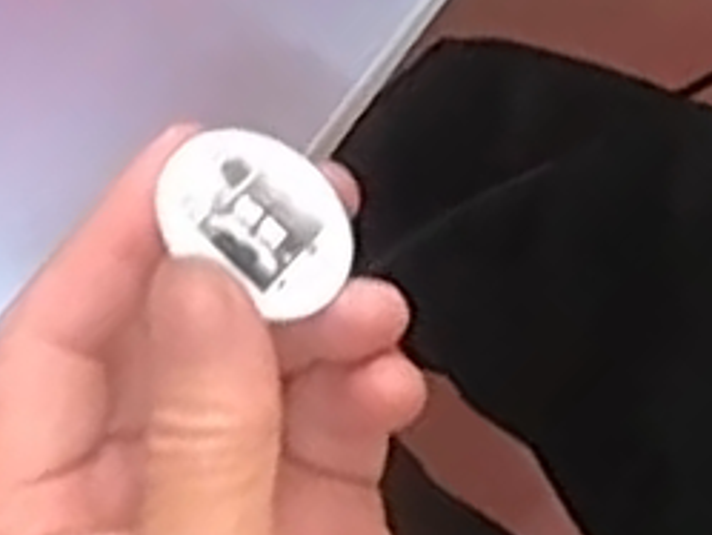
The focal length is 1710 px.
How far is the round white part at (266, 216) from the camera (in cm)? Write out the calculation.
Opposite edges: (168, 156), (347, 282)
Real size ~ 3.5 cm
Size in pixels = sqrt((347 - 168)**2 + (282 - 156)**2) = 219 px
Distance = focal length * real size / size in pixels = 1710 * 3.5 / 219 = 27.3 cm
